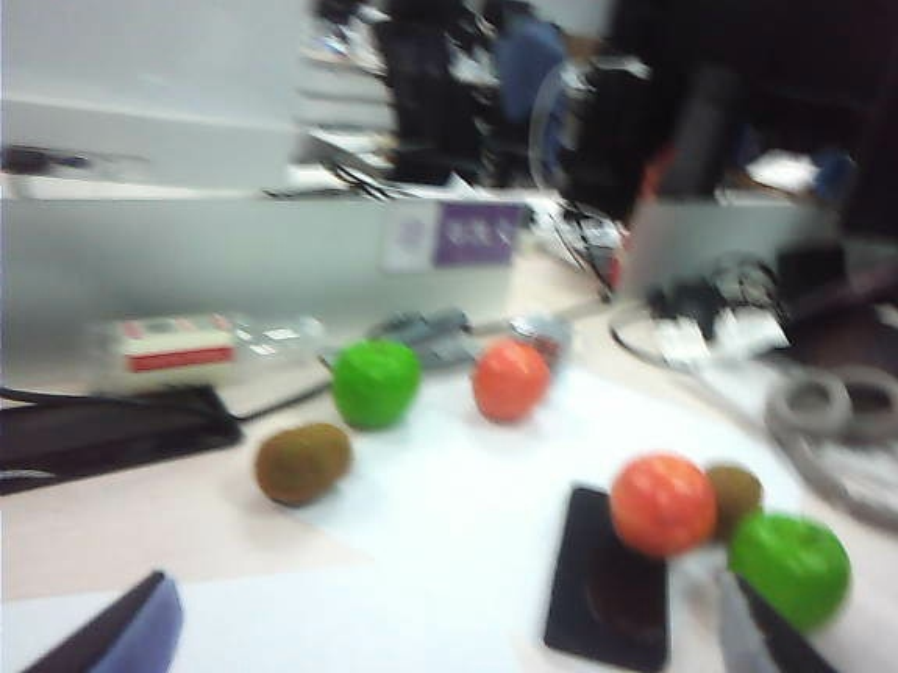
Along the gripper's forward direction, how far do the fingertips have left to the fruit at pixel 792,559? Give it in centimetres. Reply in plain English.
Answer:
Projected onto the approach axis, the distance from the fingertips to the fruit at pixel 792,559 comes to 25.9 centimetres.
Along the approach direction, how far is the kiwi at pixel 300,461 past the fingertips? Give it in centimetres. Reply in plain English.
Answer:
Counting only the direction the gripper points, the kiwi at pixel 300,461 is ahead of the jaw tips by 31.9 centimetres.
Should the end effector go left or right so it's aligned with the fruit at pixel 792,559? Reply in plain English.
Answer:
To line up with the fruit at pixel 792,559, the gripper must shift right.
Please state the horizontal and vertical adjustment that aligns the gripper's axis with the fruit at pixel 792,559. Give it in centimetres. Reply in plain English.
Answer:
Aligning the claw with the fruit at pixel 792,559 in the gripper's frame takes 18.7 centimetres to the right and 29.1 centimetres down.
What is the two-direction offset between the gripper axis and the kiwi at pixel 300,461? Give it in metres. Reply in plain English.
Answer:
Aligning the claw with the kiwi at pixel 300,461 in the gripper's own frame takes 0.144 metres to the left and 0.265 metres down.
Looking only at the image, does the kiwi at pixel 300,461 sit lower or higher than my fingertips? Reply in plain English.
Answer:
In the image, the kiwi at pixel 300,461 appears higher than the fingertips.
